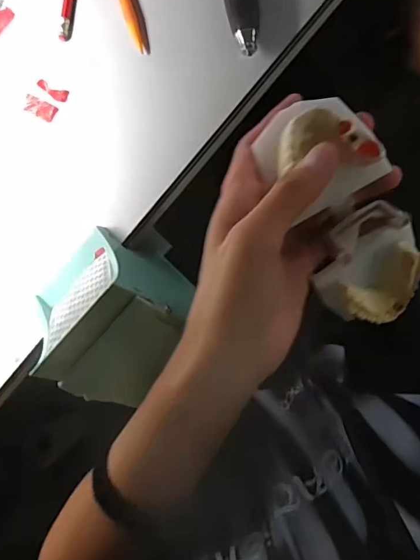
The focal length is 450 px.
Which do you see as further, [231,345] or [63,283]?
[63,283]

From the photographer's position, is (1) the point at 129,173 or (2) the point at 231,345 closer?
(2) the point at 231,345

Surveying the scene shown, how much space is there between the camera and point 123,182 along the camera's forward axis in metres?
0.42

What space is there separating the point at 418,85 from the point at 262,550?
14.47 inches

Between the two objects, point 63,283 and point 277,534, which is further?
point 63,283

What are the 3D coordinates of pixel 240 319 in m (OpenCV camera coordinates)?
(0.016, 0.019, 0.229)

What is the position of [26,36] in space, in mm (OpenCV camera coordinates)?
(-151, -202, 364)

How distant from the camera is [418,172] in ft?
1.25

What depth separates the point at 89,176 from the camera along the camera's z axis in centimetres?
40.6

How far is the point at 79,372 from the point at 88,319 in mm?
42

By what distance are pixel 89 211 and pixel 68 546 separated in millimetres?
258

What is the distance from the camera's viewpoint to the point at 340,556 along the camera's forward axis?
0.823ft

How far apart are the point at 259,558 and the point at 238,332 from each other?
155mm

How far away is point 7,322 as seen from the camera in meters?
0.49

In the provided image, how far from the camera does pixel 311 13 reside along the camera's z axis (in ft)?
1.00

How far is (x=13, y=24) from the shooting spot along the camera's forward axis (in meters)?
0.36

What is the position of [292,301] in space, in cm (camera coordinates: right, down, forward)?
(5.0, 1.2, 27.0)

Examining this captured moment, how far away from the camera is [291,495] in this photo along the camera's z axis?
294mm

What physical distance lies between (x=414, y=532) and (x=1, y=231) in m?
0.40

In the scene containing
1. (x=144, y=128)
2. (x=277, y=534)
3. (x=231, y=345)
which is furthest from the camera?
(x=144, y=128)

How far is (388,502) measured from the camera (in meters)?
0.25

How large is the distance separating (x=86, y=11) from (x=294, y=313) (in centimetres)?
29.4

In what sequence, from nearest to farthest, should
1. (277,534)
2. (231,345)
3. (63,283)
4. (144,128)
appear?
(231,345) < (277,534) < (63,283) < (144,128)
